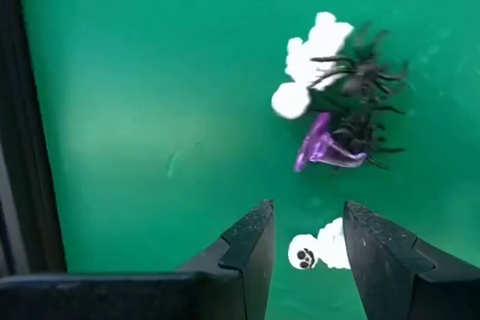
(1) Would a line sliding down from the top of the photo reach the white ghost before the purple hat?
Solution: yes
(2) Going by the picture, should the purple hat be shifted left or right to make it less off-centre?
Solution: left
